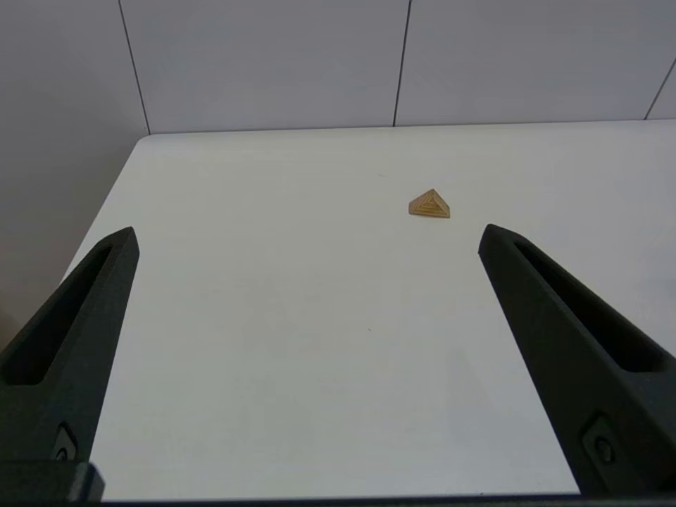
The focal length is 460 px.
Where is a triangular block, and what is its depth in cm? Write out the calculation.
Location: (429, 204)
Edges: (411, 201), (447, 203)
Size in the image = sqrt((447 - 411)^2 + (203 - 201)^2) = 36 px
True size ≈ 4.1 cm
Distance = focal length * true size / size in the image = 460 * 4.1 / 36 = 52.4 cm
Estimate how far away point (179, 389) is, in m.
0.370
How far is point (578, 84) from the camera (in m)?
0.680
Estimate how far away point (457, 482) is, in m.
0.310
